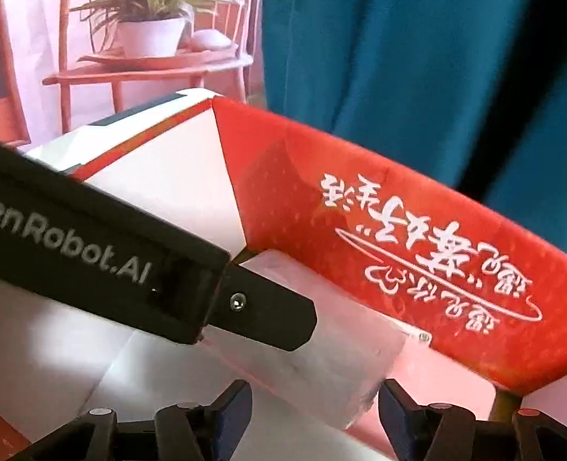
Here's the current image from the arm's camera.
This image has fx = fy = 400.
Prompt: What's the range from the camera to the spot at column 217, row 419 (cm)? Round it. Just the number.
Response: 9

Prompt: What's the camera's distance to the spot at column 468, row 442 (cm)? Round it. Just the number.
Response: 7

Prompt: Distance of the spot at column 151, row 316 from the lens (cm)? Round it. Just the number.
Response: 7

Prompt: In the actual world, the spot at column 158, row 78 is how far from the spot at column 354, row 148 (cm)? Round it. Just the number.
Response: 71

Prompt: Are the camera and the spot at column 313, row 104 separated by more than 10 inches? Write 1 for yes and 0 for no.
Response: 1

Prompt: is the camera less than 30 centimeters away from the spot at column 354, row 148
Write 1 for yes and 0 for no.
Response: 1

